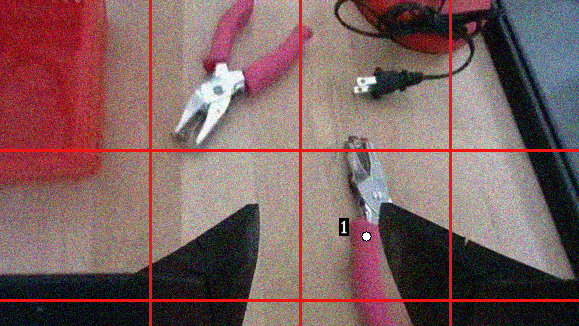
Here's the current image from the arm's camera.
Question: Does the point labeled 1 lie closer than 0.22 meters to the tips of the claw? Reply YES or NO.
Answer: YES

